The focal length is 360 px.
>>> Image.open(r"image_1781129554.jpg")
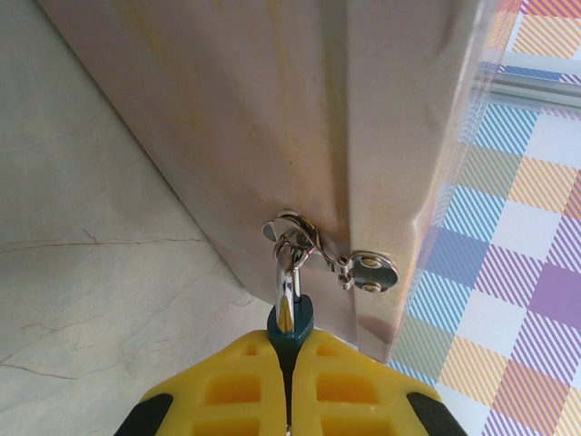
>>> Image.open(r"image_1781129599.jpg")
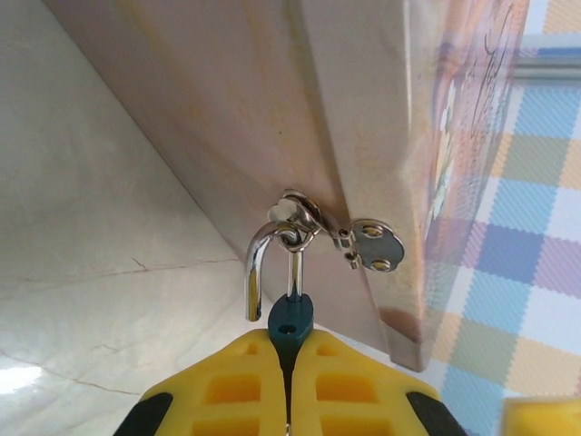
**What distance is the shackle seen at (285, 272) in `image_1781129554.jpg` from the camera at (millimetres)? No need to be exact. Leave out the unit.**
84

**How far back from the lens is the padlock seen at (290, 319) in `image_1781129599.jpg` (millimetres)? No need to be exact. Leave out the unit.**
89

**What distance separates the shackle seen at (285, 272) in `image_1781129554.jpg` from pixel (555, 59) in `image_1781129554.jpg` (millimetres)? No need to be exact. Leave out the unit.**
732

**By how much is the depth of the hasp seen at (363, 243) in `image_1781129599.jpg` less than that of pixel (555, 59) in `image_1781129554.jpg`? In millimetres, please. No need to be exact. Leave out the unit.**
504

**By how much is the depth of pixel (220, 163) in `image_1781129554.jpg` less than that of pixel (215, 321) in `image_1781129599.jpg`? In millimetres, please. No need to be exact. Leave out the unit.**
73

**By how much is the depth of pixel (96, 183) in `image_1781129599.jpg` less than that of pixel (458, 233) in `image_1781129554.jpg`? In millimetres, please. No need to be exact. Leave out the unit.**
565

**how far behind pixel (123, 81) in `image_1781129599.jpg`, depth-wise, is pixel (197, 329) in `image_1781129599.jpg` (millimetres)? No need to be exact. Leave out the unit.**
64

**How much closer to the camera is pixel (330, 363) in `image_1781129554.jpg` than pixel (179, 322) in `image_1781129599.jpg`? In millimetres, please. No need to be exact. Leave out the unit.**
72

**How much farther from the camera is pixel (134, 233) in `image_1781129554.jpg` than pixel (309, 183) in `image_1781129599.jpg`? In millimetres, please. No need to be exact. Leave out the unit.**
43

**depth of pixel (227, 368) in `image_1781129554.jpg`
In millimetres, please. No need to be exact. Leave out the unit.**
72

